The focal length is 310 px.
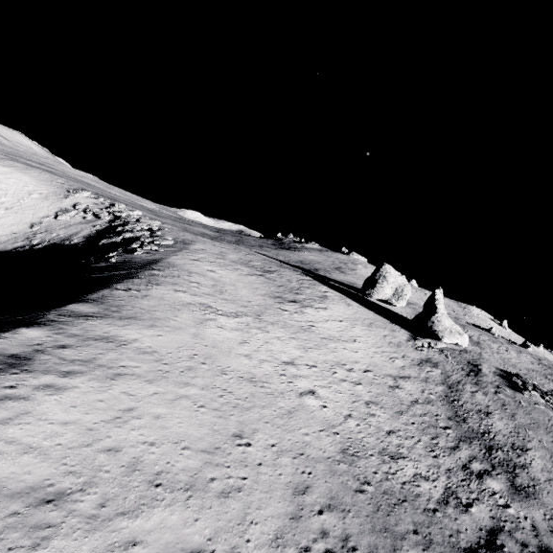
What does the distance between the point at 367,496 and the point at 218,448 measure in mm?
7373

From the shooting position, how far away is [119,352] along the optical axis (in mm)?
15641

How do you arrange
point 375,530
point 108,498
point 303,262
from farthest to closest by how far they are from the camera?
1. point 303,262
2. point 375,530
3. point 108,498

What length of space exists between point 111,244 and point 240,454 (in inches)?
1336

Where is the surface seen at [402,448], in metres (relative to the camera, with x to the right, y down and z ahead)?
(7.87, 10.76, 18.47)

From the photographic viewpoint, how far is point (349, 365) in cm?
2624

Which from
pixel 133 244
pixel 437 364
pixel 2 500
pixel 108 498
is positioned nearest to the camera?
pixel 2 500

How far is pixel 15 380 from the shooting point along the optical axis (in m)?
11.5

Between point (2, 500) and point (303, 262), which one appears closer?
point (2, 500)

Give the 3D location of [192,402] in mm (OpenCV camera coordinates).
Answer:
(-4046, 6140, 14788)

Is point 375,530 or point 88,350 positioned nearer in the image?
point 375,530

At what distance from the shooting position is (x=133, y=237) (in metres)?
39.4

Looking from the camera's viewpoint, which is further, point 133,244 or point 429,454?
point 133,244

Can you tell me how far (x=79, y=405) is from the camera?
38.1ft

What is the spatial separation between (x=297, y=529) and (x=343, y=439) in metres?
7.08

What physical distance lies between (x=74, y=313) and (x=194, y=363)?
23.5ft

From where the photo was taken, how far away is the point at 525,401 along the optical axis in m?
28.6

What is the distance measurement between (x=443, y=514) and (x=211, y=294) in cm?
2195

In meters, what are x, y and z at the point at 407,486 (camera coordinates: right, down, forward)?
(6.94, 11.10, 15.51)

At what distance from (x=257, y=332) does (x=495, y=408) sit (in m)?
22.4

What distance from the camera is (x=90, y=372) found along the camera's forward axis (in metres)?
13.5

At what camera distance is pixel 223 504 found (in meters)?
10.5

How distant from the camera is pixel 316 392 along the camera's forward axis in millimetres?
20678
